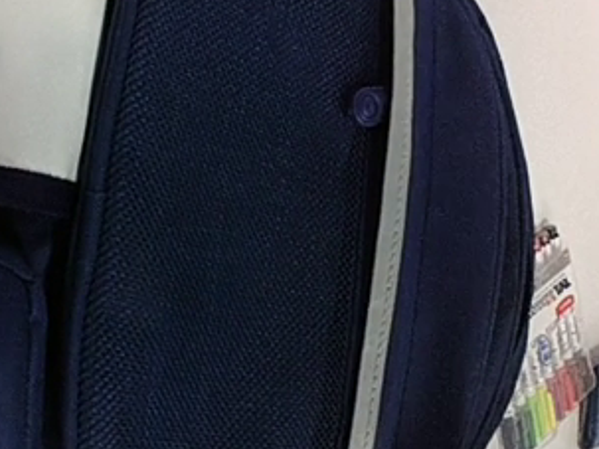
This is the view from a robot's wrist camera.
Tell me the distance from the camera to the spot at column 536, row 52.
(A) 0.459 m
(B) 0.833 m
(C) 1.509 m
(A)
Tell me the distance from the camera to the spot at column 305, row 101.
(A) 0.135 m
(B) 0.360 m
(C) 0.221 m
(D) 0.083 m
(C)
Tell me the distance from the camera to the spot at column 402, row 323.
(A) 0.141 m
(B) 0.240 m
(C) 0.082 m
(B)
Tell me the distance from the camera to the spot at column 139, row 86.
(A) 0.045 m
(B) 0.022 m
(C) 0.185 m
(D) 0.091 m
(C)
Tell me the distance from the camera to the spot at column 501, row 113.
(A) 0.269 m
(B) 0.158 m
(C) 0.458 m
(A)
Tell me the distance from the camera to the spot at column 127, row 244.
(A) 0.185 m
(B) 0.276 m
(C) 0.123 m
(A)
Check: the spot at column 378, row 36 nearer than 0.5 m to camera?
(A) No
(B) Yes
(B)
